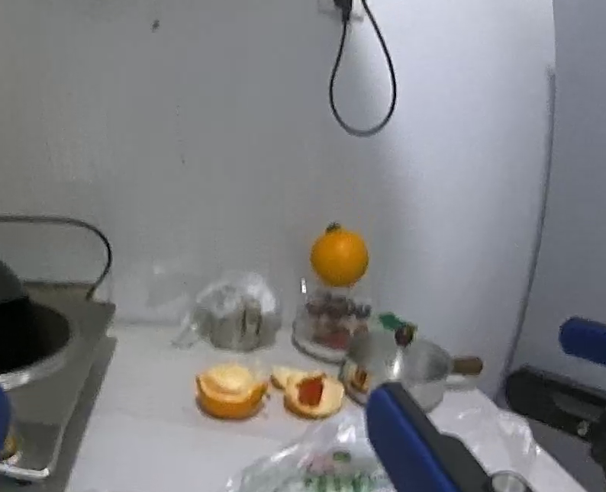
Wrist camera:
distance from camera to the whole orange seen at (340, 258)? 0.734 m, roughly.
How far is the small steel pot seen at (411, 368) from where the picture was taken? The depth is 0.647 m.
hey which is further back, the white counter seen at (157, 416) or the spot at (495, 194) The spot at (495, 194) lies farther out.
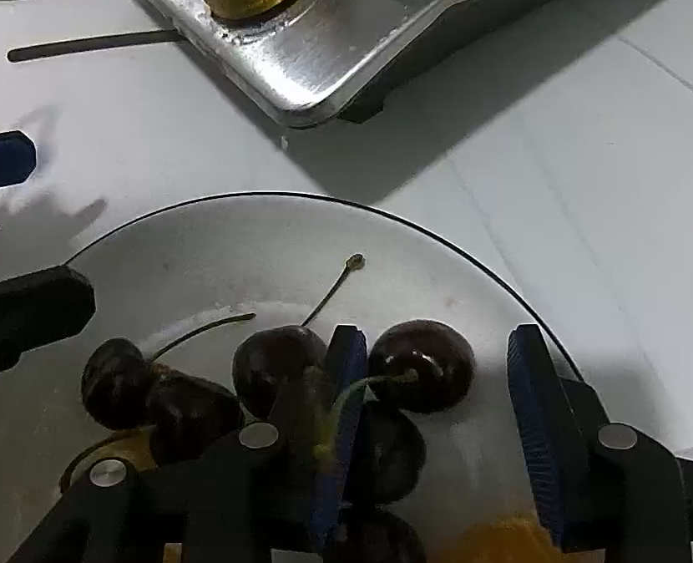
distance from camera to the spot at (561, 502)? 0.070 m, roughly.
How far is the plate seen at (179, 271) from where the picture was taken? The depth is 0.162 m.
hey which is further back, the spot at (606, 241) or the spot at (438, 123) The spot at (438, 123) lies farther out.
